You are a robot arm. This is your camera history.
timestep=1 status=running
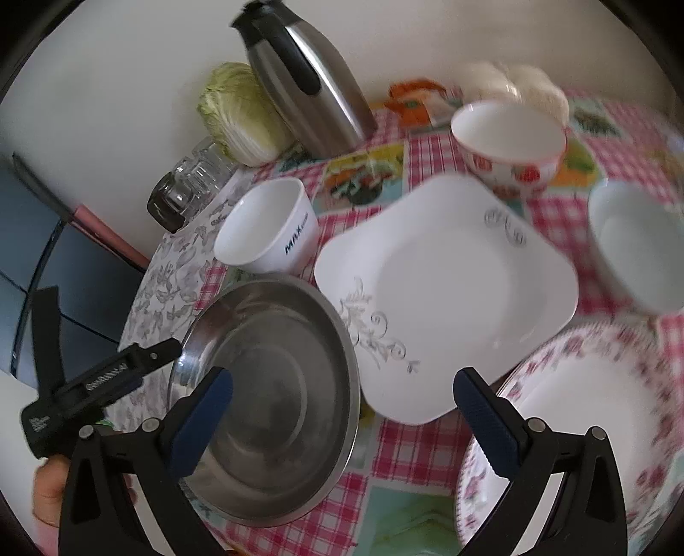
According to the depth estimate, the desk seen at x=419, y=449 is 15.0cm from the camera.
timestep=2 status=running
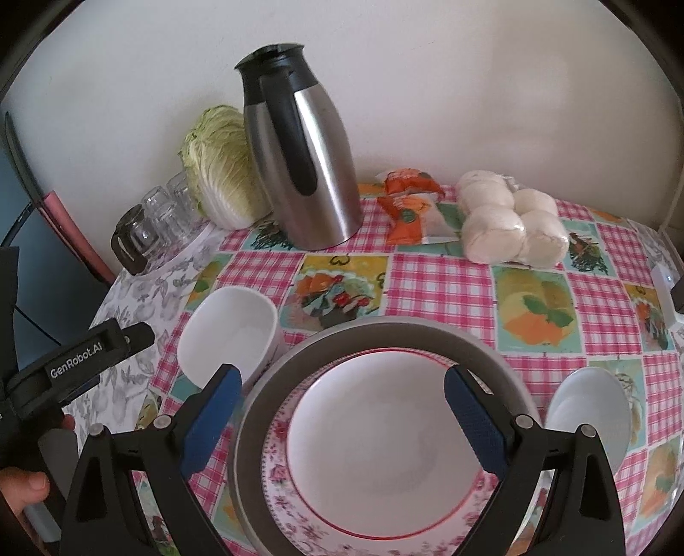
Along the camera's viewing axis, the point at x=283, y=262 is 35.9cm out.
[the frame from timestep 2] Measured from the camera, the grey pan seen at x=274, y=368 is 20.6cm away.
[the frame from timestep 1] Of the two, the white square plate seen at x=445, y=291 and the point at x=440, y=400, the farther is the white square plate seen at x=445, y=291.
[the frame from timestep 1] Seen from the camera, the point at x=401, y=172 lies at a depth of 27.3cm.
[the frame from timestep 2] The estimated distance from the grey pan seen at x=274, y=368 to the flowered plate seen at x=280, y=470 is 8.5cm.
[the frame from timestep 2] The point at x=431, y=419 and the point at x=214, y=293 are 24.3cm apart.
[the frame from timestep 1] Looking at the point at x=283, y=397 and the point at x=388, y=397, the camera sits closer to the point at x=388, y=397.
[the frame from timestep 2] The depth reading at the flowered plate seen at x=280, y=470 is 15.9cm.
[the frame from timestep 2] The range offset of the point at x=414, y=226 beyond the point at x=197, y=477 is 10.3cm.
